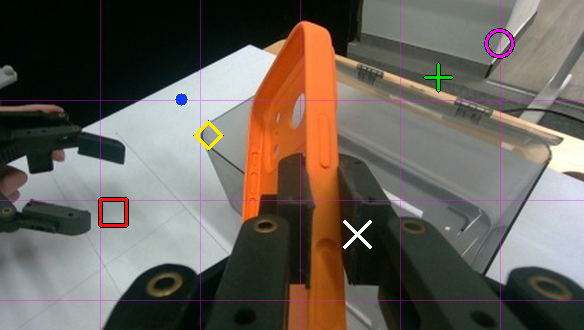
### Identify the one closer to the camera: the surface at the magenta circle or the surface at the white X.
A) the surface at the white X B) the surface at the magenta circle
A

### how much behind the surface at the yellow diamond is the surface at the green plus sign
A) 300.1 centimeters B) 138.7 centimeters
B

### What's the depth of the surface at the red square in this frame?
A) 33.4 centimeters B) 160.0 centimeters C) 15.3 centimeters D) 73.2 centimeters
A

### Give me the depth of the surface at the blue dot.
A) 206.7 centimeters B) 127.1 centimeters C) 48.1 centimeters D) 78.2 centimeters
C

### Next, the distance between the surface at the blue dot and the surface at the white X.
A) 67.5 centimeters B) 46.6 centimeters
B

